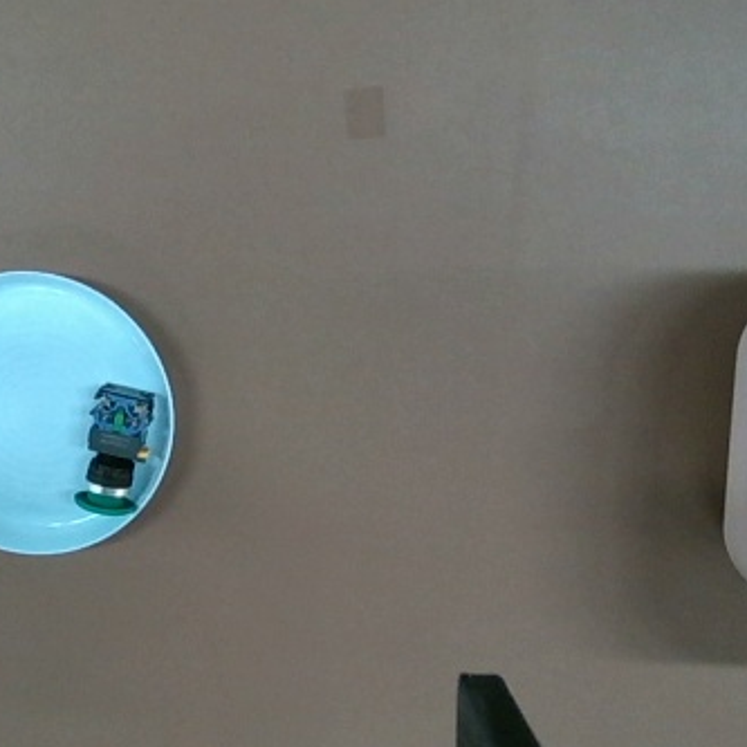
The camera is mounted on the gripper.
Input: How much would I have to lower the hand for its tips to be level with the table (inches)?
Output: 15.5
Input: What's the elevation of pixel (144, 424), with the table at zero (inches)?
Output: 0.9
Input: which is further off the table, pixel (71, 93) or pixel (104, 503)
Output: pixel (104, 503)
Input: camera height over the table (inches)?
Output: 21.5
